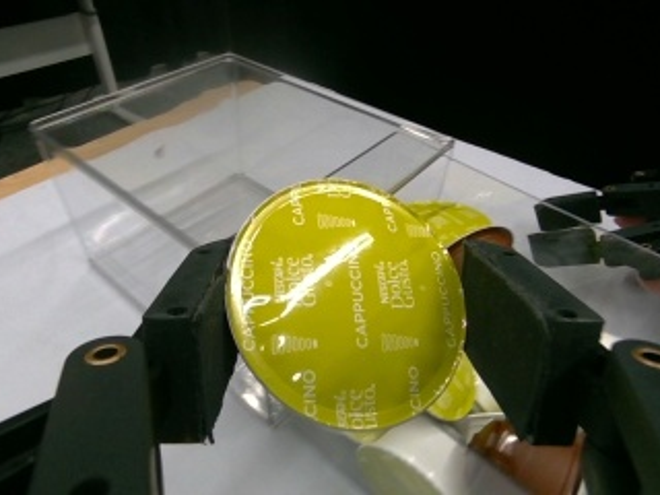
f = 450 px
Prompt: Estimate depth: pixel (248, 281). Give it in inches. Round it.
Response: 4 in.

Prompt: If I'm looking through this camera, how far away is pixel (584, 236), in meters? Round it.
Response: 0.32 m.

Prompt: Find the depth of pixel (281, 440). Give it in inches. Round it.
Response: 11 in.

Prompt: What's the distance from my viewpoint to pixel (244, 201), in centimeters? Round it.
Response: 48 cm.

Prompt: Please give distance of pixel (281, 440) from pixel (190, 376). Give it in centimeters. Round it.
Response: 24 cm.

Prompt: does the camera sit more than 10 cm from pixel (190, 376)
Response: No.

